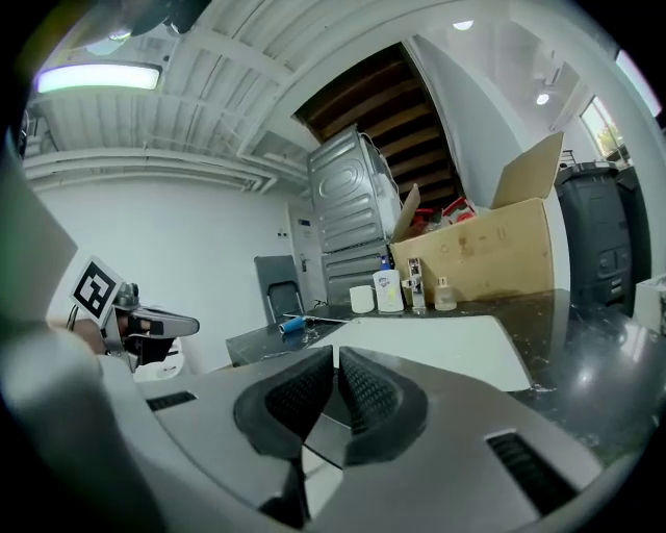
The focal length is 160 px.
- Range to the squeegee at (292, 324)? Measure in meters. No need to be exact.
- 0.50 m.
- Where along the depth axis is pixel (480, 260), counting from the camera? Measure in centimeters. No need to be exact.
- 39 cm.
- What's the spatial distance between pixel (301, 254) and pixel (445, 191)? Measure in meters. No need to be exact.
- 2.62 m.
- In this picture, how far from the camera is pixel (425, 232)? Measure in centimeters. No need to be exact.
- 74 cm.
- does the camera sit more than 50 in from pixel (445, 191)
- Yes.
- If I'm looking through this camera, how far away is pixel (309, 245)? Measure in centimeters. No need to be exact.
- 314 cm.
